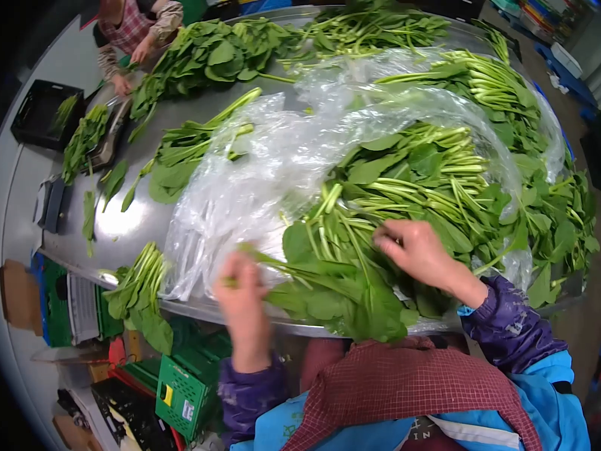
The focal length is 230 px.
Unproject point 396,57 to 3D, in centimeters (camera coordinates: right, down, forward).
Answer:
(26.6, -50.2, 50.7)

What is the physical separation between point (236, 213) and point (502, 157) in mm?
546

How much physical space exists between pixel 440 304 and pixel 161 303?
596mm

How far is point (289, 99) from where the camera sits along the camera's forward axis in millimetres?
576

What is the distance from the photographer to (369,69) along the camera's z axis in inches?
20.22

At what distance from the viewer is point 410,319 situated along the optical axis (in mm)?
360

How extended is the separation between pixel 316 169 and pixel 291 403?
36.8 cm

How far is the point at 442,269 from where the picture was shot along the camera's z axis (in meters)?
0.24

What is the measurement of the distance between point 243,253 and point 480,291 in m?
0.29

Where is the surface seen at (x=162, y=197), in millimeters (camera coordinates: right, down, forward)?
(-363, -74, 527)

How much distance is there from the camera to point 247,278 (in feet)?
0.85

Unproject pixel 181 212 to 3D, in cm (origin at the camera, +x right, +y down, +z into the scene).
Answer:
(-26.1, -2.8, 45.8)

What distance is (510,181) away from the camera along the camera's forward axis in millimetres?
326

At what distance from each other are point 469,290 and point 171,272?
1.820 feet

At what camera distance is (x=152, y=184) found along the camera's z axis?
500 millimetres

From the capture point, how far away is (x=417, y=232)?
0.833 feet

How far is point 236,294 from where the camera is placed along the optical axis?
0.25m
